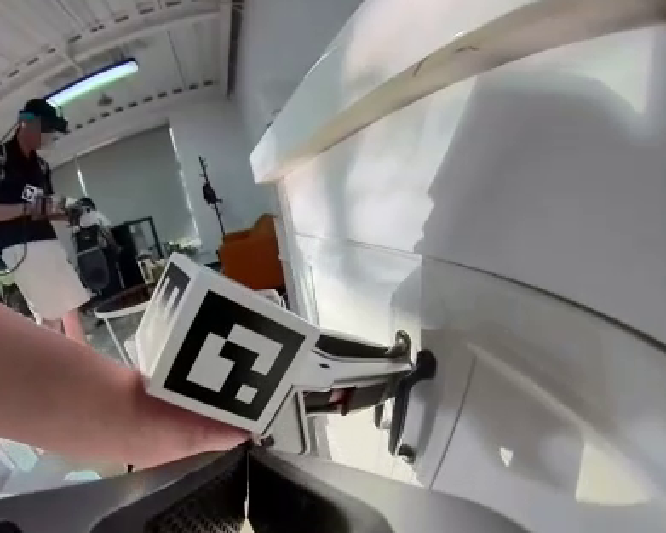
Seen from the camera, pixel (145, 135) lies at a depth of 310 cm.
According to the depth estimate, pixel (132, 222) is 265 cm from the camera.
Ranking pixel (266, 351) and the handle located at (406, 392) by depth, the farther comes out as the handle located at (406, 392).
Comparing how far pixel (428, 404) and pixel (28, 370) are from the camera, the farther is pixel (428, 404).
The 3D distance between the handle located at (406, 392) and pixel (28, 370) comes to 24 cm.
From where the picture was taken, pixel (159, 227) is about 336 cm away.
